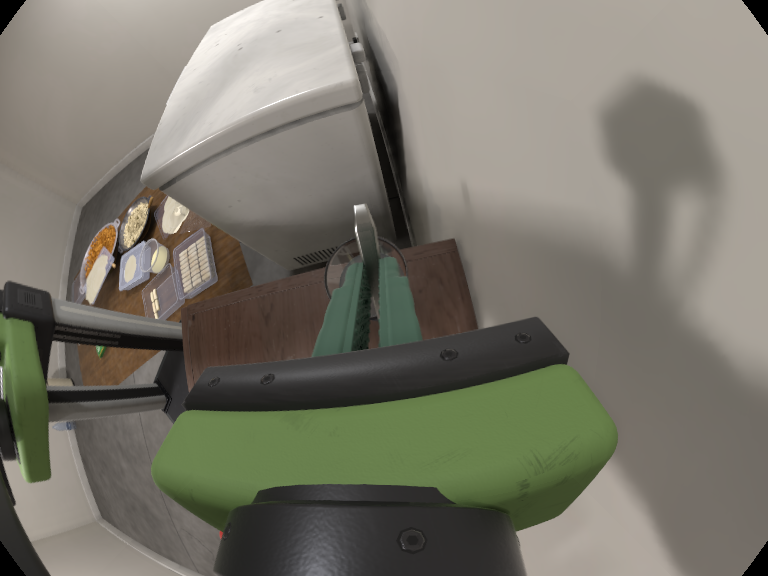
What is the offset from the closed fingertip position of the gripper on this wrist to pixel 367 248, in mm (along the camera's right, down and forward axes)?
(-5, -18, -10)

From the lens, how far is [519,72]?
9.2cm

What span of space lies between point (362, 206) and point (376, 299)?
64 millimetres

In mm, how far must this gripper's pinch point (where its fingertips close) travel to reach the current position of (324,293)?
181

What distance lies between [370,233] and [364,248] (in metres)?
0.01

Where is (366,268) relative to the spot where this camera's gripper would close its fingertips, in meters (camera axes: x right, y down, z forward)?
(-0.006, -0.005, -0.004)

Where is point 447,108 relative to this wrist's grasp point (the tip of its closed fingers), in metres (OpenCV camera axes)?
(0.066, -0.161, 0.032)

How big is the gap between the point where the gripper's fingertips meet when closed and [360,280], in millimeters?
34

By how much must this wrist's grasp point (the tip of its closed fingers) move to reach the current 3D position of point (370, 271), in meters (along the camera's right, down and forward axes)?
(-0.003, -0.003, -0.004)

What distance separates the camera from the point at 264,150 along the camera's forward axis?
47.9cm

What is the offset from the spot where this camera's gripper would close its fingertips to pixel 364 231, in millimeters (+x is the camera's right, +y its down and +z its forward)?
(-6, -28, -14)

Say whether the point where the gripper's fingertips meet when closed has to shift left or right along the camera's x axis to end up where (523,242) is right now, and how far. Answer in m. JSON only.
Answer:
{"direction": "right", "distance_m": 0.092}

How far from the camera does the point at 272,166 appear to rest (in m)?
0.53

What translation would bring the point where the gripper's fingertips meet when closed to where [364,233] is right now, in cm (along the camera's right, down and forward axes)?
(-0.6, -2.7, -1.4)

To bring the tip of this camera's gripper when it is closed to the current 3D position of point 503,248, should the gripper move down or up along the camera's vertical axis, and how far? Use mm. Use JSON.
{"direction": "up", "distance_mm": 22}

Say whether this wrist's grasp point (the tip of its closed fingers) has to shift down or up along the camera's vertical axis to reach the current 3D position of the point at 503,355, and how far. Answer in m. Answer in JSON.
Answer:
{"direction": "down", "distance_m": 0.024}

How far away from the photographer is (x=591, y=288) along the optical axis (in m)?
0.09

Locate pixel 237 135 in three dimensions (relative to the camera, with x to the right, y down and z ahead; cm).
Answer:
(-27.6, -28.7, 41.6)

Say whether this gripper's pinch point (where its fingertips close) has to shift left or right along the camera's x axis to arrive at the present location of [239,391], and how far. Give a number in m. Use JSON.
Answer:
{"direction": "left", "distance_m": 0.035}
